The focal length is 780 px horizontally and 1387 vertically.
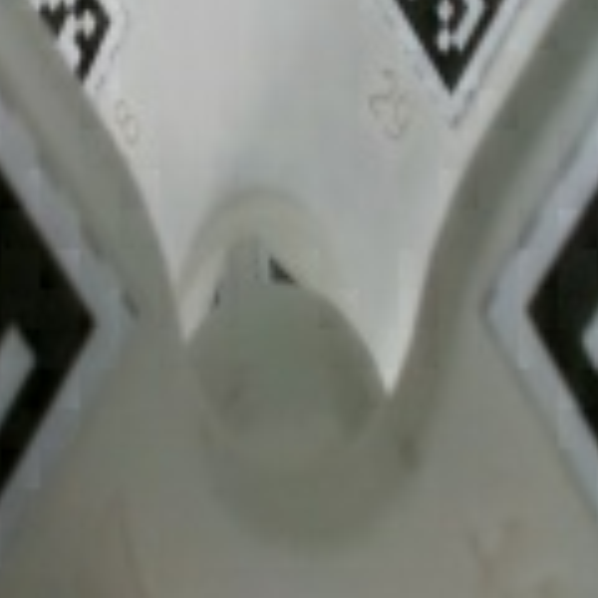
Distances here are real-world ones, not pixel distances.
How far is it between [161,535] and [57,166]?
20mm

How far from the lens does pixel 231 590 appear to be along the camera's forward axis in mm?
71

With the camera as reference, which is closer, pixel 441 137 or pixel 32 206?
pixel 32 206

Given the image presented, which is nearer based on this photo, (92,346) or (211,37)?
(92,346)

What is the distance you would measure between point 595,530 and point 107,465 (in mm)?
43

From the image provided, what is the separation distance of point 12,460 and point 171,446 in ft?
0.044

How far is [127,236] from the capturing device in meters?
0.065

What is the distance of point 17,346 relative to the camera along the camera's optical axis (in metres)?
0.064

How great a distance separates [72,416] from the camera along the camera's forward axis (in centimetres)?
6.5

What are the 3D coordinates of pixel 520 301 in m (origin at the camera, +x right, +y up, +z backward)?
(0.018, 0.000, -0.066)

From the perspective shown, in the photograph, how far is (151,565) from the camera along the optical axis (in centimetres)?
7.0

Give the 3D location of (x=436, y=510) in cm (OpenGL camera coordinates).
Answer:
(1.2, -1.1, -7.1)

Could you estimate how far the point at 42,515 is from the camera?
0.067 m

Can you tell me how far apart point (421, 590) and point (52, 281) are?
0.036m

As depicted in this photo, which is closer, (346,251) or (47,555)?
(47,555)

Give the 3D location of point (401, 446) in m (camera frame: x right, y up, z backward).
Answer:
(0.009, -0.008, -0.073)

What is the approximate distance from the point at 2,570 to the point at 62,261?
17 millimetres

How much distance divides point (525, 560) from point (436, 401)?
12mm

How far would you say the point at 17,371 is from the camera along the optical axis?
0.064m

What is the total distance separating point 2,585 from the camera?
0.067m

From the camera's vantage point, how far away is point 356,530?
71 mm
